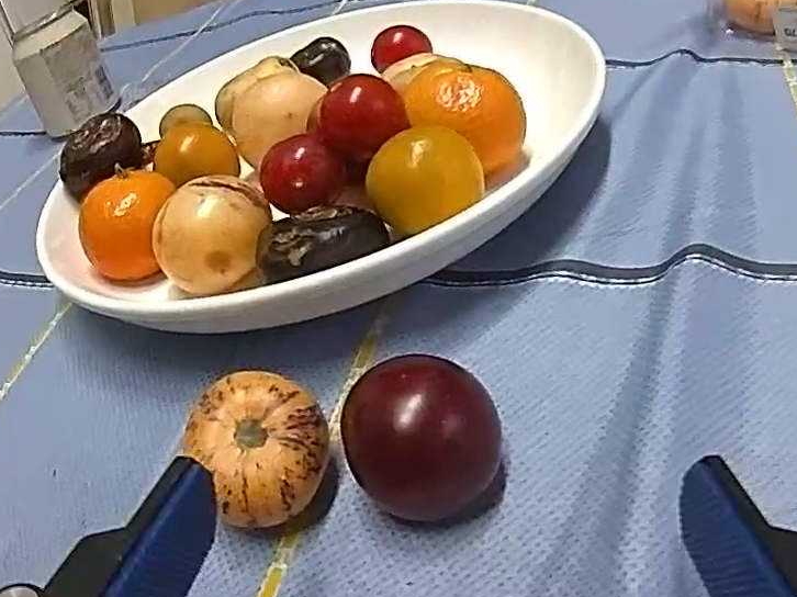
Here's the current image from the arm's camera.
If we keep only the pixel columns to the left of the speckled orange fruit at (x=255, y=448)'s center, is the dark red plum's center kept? no
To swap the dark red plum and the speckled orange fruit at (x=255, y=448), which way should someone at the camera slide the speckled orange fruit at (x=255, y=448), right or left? right
